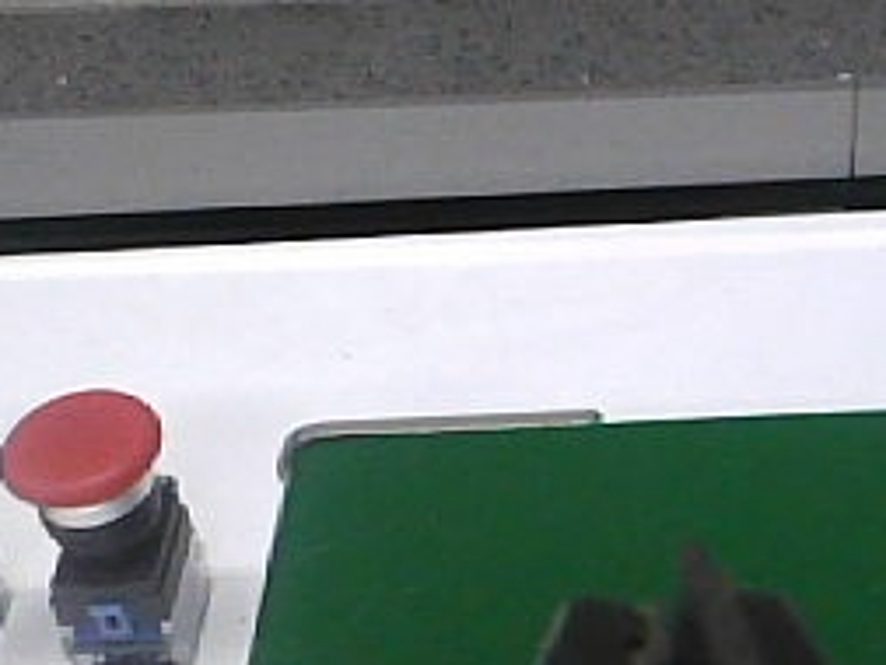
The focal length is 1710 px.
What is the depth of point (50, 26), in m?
0.540
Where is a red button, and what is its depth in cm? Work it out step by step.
Position in the image: (78, 453)
Edge pixels: (1, 448), (159, 448)
Span in the image = 159 - 1 = 158 px
Real span: about 3.8 cm
Distance from the camera = focal length * real span / span in the image = 1710 * 3.8 / 158 = 41.1 cm
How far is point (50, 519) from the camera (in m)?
0.414
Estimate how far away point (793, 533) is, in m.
0.397
